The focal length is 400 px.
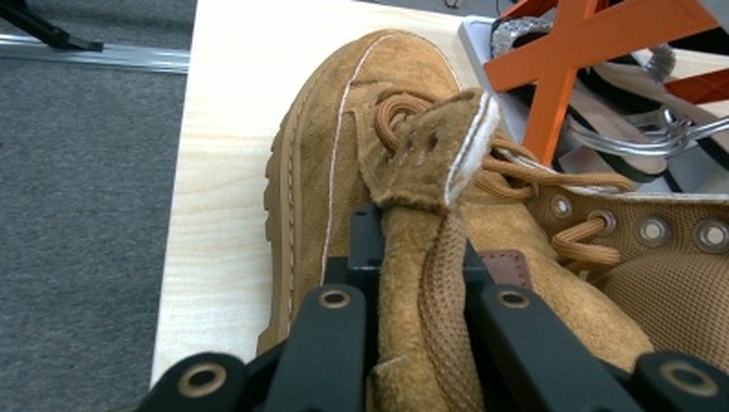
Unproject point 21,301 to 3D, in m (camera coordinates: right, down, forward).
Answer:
(-0.659, 0.183, 0.760)

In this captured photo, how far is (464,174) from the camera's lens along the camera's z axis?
0.285 feet

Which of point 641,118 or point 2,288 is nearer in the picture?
point 641,118

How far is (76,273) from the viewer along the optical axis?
804 mm

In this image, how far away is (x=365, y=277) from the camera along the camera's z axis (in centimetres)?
8.3

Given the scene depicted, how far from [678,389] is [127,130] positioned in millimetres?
1171

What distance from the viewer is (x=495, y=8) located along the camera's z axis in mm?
1731

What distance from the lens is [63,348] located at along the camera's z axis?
733mm

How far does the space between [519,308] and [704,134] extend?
0.34 meters

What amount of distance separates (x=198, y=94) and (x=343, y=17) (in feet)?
0.57

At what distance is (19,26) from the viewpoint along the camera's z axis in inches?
39.54

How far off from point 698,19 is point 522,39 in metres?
0.17

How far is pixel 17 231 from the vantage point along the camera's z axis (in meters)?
0.82

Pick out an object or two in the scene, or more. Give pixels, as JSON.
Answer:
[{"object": "suede tongue", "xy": [427, 160]}]

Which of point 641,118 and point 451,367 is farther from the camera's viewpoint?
point 641,118

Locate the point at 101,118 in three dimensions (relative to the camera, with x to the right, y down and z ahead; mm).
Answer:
(-668, -224, 1008)

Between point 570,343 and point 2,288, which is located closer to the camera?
point 570,343

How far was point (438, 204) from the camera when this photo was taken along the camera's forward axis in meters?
0.09
